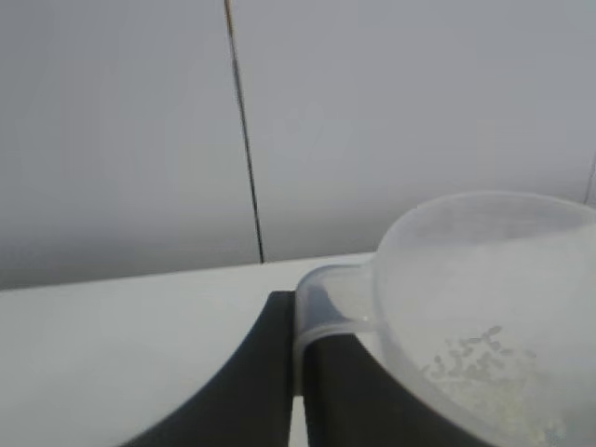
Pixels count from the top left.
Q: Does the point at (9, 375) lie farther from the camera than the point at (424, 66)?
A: No
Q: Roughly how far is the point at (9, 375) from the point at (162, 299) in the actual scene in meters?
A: 0.138
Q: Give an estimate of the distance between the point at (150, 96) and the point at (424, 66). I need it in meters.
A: 0.269
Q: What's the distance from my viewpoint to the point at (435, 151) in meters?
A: 0.529
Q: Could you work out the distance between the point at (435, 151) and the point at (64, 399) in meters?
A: 0.419
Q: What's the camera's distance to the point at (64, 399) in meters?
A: 0.368
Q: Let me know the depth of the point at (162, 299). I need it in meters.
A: 0.480
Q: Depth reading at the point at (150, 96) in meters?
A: 0.462
